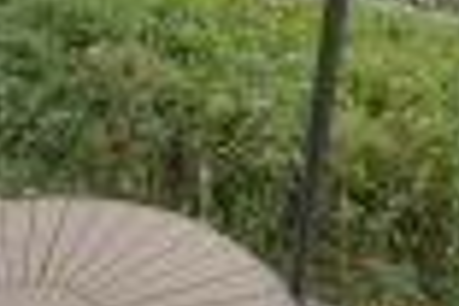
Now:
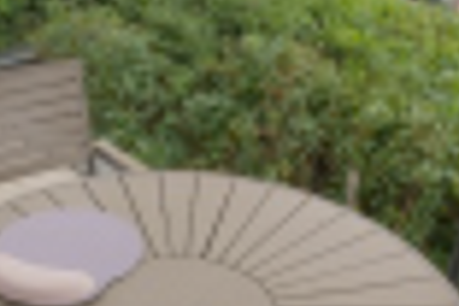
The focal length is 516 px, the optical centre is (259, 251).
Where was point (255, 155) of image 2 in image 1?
[109, 163]
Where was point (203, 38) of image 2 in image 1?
[51, 53]
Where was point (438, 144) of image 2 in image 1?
[281, 128]
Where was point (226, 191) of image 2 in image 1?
[61, 212]
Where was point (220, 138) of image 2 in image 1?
[76, 150]
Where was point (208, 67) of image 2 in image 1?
[59, 82]
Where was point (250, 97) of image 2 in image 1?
[98, 107]
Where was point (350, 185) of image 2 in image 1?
[202, 178]
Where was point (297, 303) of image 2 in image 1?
out of view
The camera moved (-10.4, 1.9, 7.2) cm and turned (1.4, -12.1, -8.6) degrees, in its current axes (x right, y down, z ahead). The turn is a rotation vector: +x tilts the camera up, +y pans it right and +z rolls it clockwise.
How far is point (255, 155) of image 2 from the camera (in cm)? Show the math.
In image 1: (109, 163)
Lens distortion: too large to triangulate
Estimated depth ≈ 232.8 cm
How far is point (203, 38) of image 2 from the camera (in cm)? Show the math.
In image 1: (51, 53)
Lens distortion: too large to triangulate
Estimated depth ≈ 245.9 cm
